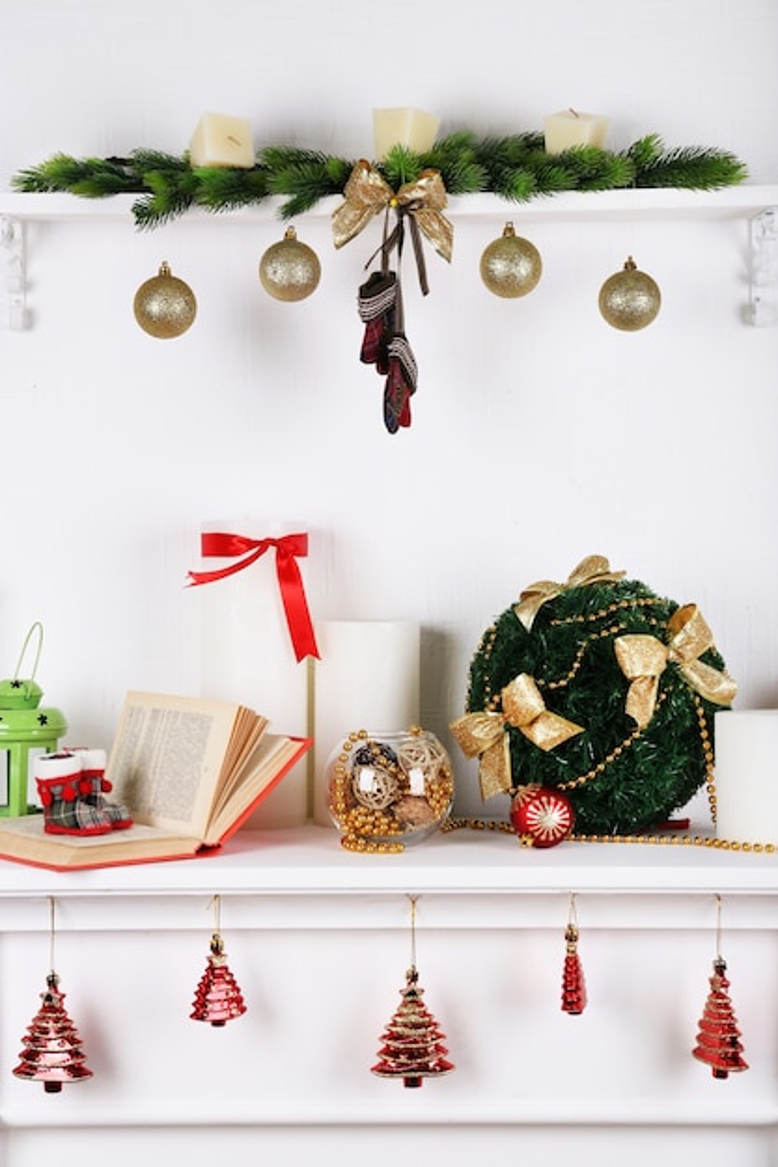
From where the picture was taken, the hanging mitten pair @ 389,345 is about 2.0 meters away.
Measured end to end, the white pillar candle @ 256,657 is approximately 0.3 meters.
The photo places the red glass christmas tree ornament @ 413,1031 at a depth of 1.9 meters.
